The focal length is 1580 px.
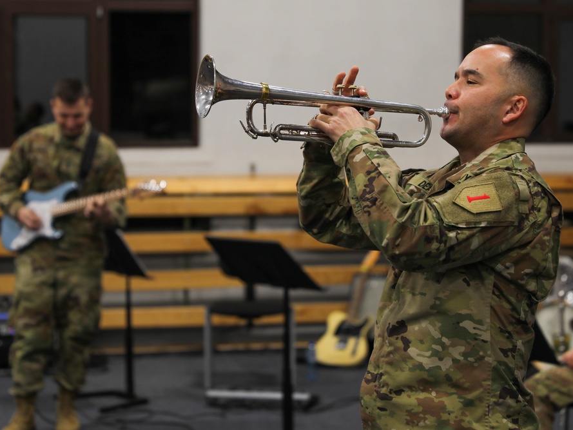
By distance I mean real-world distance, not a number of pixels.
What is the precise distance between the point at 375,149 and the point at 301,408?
6195 mm

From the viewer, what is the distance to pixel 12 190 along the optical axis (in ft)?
29.8

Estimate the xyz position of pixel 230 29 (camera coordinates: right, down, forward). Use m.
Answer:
(-0.45, -1.50, 12.85)

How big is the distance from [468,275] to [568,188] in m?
9.11

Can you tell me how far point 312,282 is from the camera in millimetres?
7738

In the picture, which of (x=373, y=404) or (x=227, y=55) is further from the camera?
(x=227, y=55)

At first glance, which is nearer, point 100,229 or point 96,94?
point 100,229

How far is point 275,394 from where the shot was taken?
9868 mm

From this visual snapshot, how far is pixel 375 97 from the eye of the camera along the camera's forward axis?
12.9 meters

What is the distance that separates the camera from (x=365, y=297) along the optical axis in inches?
478

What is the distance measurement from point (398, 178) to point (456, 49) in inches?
381

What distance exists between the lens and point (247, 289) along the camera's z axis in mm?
11314

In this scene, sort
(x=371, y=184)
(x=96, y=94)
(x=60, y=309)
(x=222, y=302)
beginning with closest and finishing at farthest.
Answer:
(x=371, y=184)
(x=60, y=309)
(x=222, y=302)
(x=96, y=94)

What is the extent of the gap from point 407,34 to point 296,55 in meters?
0.94

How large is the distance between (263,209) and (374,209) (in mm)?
8657

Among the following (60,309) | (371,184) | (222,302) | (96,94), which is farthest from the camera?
(96,94)

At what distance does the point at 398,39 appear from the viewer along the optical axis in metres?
13.0

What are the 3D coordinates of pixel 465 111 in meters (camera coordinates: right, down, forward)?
(0.45, -0.26, 3.98)

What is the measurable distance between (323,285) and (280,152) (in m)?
1.32

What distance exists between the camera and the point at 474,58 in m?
4.04

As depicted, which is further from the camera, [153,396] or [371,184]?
[153,396]

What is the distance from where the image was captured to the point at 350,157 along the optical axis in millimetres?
3735

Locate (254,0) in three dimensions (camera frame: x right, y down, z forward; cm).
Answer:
(-26, -173, 1282)
